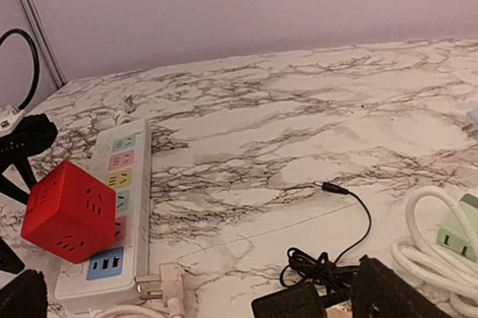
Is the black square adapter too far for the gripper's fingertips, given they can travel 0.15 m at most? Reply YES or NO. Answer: NO.
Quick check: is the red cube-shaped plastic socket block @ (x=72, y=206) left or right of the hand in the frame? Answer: Left.
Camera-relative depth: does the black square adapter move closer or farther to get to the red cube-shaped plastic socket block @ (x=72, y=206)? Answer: Farther.
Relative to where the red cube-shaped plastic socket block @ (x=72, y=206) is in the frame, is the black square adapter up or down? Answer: Down.
